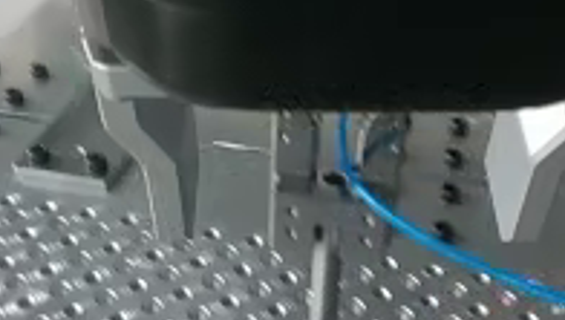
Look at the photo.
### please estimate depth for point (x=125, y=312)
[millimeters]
354 mm

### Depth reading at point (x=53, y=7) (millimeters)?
583 mm

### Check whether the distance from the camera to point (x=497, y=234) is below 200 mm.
no

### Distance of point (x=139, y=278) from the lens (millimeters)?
370 mm

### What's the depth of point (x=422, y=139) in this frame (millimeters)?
459 mm

